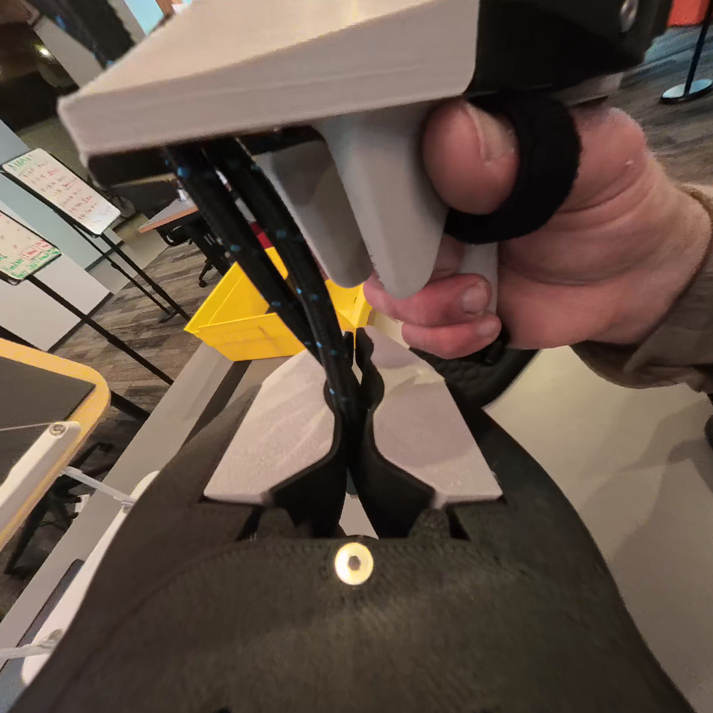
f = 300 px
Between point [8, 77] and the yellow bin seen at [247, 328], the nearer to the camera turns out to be the yellow bin seen at [247, 328].
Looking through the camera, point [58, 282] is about 3.573 m away.
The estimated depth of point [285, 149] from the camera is 0.079 m.
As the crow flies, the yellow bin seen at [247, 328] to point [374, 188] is 0.427 m.
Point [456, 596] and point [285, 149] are 0.103 m apart.
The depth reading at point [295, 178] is 0.084 m.
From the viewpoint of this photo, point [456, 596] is 0.045 m away.
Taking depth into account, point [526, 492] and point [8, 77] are 8.464 m apart.
